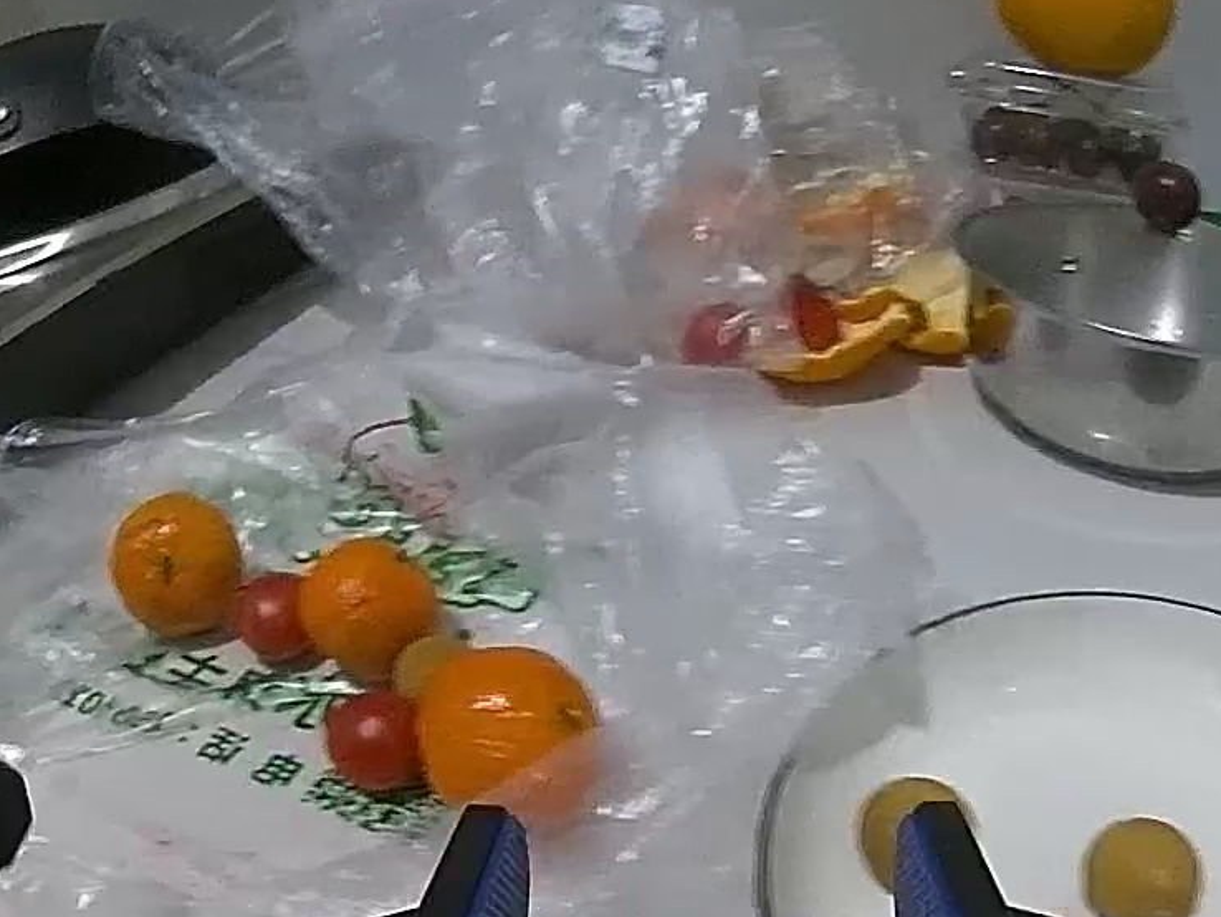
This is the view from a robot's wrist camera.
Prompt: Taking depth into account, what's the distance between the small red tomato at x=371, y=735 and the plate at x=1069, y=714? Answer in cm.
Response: 18.1 cm

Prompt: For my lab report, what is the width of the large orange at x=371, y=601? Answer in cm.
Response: 3.7 cm

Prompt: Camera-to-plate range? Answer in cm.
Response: 25.7 cm

